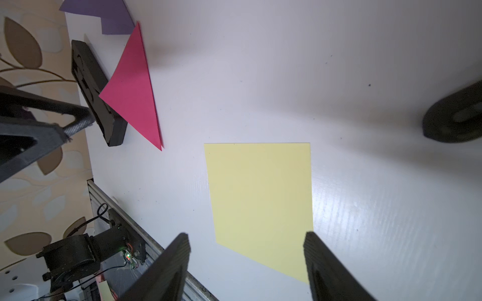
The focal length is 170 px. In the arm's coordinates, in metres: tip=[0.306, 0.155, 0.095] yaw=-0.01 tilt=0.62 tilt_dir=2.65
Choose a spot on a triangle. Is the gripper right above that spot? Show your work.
Triangle: pixel (136, 90)
Where the gripper would land: (292, 187)
Error right in the image ≈ -0.264 m
Error up in the image ≈ 0.101 m
Image right, in the arm's axes = (cos(yaw), sin(yaw)) = (cos(-0.01), sin(-0.01)) = (1.000, -0.010)
Image up, in the arm's axes = (-sin(yaw), cos(yaw)) = (0.010, 1.000)
Move = error right × image right + error up × image up = -0.264 × (1.000, -0.010) + 0.101 × (0.010, 1.000) = (-0.263, 0.104) m
Goal = tip + move = (0.306, 0.155) + (-0.263, 0.104) = (0.043, 0.259) m
Length of the move = √((-0.263)² + 0.104²) = 0.283 m
Lined up (within 0.02 m)? 0.283 ≥ 0.02, so no
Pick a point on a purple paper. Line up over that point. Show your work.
Purple paper: pixel (104, 15)
Where the gripper would land: (292, 187)
Error right in the image ≈ -0.334 m
Error up in the image ≈ 0.222 m
Image right, in the arm's axes = (cos(yaw), sin(yaw)) = (cos(-0.01), sin(-0.01)) = (1.000, -0.010)
Image up, in the arm's axes = (-sin(yaw), cos(yaw)) = (0.010, 1.000)
Move = error right × image right + error up × image up = -0.334 × (1.000, -0.010) + 0.222 × (0.010, 1.000) = (-0.332, 0.225) m
Goal = tip + move = (0.306, 0.155) + (-0.332, 0.225) = (-0.026, 0.380) m
Length of the move = √((-0.332)² + 0.225²) = 0.401 m
Lined up before the move (within 0.02 m)? 0.401 ≥ 0.02, so no
